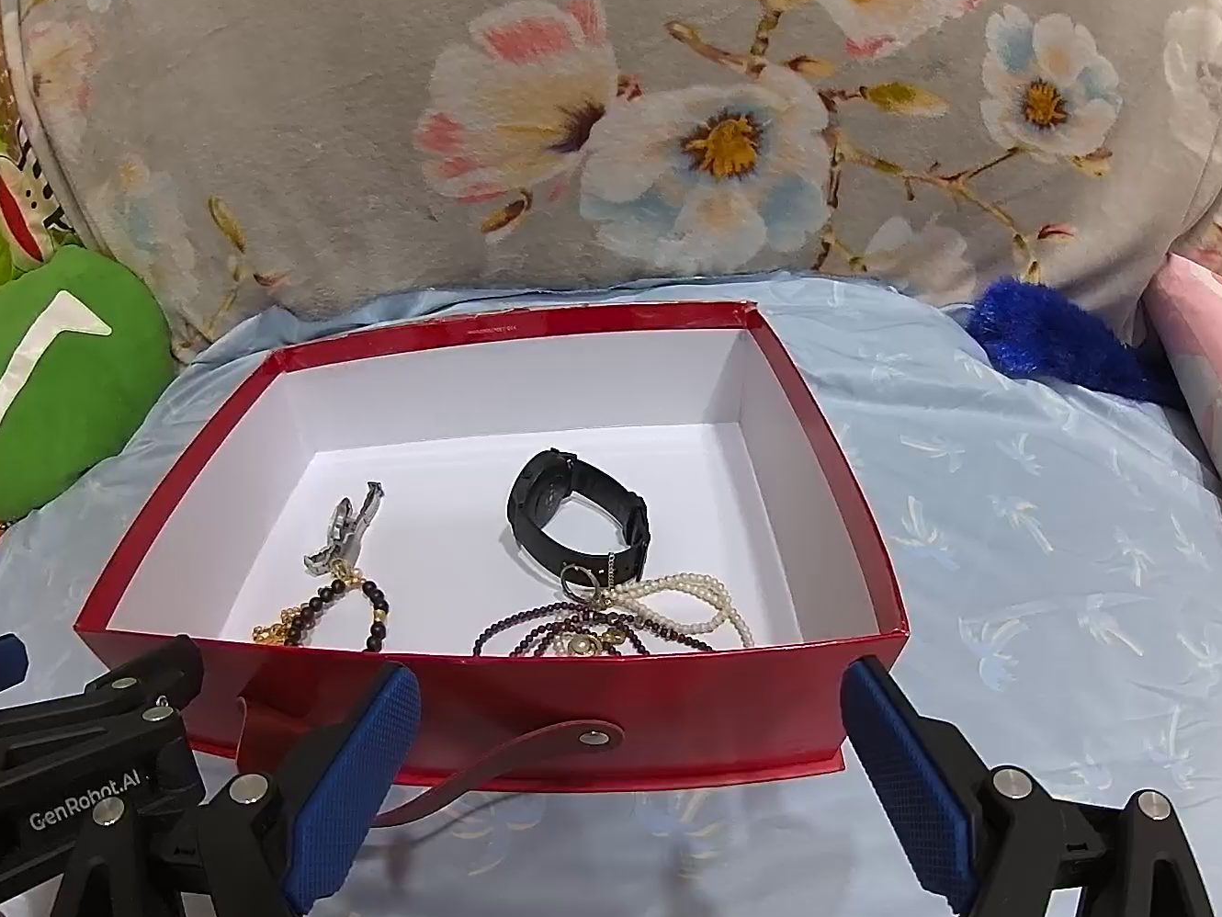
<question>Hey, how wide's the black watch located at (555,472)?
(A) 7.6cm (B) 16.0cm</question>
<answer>A</answer>
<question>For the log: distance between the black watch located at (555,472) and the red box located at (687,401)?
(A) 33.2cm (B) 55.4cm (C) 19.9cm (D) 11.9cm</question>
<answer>D</answer>
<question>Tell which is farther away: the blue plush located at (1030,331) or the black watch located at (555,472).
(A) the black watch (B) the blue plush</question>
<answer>B</answer>
